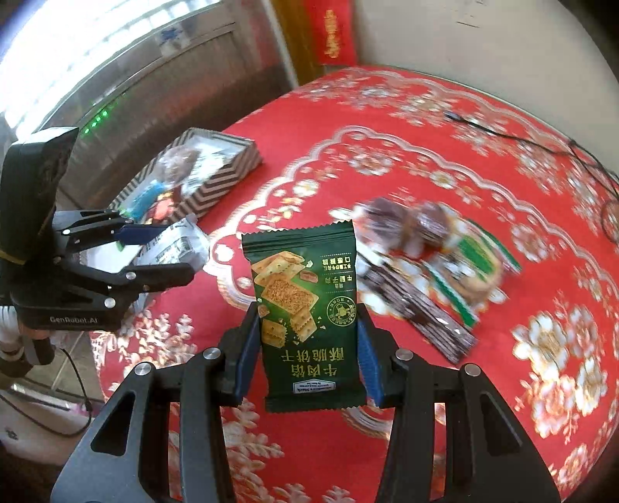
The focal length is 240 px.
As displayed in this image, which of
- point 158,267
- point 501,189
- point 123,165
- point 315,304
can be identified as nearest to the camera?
point 315,304

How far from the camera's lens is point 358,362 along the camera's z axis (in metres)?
0.097

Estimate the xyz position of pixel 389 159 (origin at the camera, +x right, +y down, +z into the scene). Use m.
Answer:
(0.096, -0.109, 0.251)

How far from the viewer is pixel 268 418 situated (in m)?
0.147

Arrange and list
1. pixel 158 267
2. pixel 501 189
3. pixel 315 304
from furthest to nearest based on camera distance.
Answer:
1. pixel 501 189
2. pixel 158 267
3. pixel 315 304

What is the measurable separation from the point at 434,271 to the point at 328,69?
0.725m

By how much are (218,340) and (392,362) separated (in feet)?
0.534

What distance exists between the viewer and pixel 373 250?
0.653 feet

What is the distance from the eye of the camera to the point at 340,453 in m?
0.122

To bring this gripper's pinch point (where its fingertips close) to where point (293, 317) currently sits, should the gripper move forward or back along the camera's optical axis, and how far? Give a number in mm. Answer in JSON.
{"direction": "back", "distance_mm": 27}

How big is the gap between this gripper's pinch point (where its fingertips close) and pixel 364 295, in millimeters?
68

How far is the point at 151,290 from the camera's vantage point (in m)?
0.130

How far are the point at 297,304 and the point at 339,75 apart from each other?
1.856ft

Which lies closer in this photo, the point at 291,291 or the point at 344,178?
the point at 291,291

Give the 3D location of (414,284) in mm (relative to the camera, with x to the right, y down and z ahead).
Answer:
(86, 25, 175)

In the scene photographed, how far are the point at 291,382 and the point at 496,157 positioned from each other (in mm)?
337

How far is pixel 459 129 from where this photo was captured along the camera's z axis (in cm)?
25.7

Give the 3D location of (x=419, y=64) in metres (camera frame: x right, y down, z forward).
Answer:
(0.269, -0.449, 0.386)

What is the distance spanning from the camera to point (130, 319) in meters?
0.226

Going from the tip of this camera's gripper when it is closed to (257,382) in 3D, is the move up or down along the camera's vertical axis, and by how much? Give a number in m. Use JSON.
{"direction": "down", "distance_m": 0.064}

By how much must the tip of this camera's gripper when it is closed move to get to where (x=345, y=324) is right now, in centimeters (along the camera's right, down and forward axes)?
(1.6, -0.5, -2.8)

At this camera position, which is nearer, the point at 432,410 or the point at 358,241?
the point at 432,410

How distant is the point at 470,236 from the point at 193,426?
203mm

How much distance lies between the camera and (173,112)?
1.490 ft

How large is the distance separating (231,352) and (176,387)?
0.082ft

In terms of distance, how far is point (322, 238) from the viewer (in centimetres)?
10.7

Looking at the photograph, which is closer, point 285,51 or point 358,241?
point 358,241
